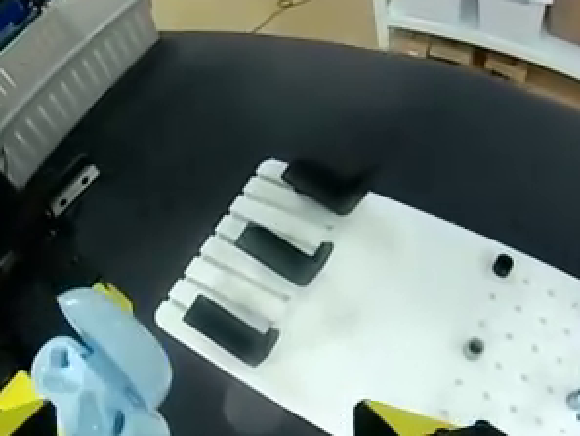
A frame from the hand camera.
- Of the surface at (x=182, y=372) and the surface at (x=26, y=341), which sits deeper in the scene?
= surface at (x=182, y=372)
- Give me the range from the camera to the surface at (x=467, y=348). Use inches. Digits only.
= 8.8
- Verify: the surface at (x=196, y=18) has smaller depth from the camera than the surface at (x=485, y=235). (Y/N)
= N
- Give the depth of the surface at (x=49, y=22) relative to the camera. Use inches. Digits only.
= 21.9
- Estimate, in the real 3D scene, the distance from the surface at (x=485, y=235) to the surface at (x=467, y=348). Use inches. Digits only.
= 3.3
